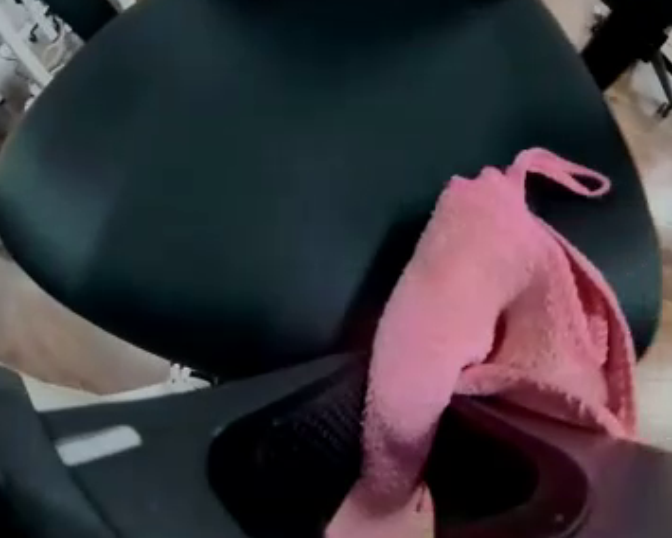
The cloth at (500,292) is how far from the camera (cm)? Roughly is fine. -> 8
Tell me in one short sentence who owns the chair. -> I can't tell from the photo who owns the chair.
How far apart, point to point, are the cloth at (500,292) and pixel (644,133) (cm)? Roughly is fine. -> 135
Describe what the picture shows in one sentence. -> A pink fluffy cloth with a hanging loop is held at the gripper in front of a dark, rounded chair seat, with a light wooden floor behind it.
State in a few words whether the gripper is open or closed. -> Closed on a pink cloth.
